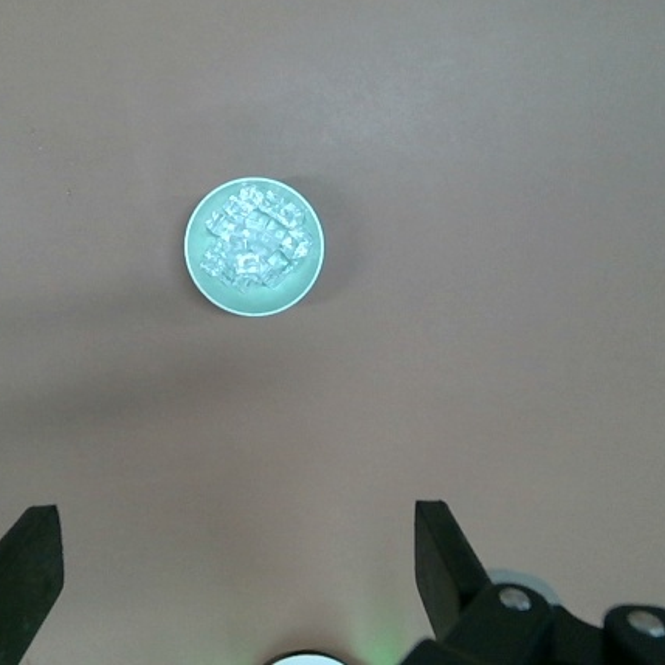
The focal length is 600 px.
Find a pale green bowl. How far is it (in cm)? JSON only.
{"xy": [259, 301], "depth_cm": 60.5}
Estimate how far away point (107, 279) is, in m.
0.64
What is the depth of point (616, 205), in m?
0.62
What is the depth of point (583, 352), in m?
0.65
